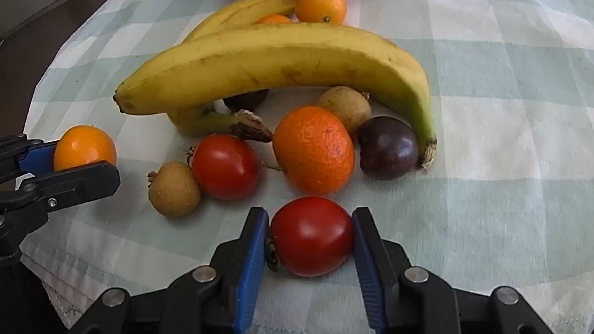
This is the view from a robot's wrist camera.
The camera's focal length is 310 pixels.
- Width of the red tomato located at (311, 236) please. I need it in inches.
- 1.2 in.
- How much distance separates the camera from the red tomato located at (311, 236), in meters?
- 0.107 m.
